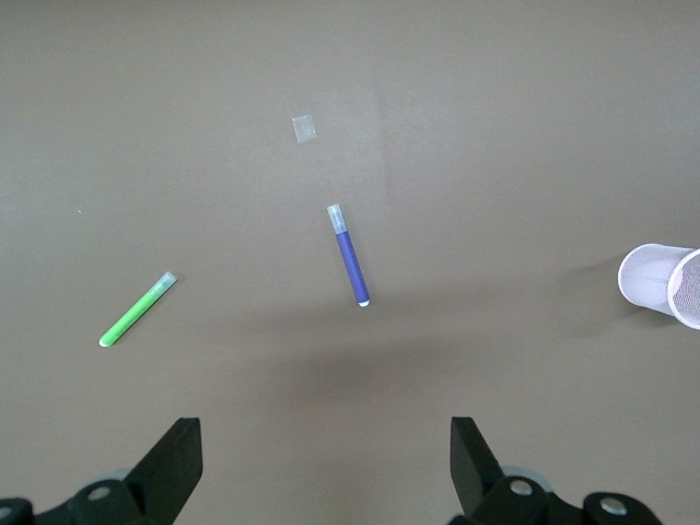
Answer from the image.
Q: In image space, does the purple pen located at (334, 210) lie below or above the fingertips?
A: above
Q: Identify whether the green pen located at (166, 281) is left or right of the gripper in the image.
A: left
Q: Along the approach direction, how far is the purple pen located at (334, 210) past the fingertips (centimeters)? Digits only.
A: 36.8
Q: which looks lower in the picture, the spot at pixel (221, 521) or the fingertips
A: the spot at pixel (221, 521)
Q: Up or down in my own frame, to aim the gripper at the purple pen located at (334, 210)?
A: up
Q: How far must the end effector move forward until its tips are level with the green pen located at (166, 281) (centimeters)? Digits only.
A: 37.5
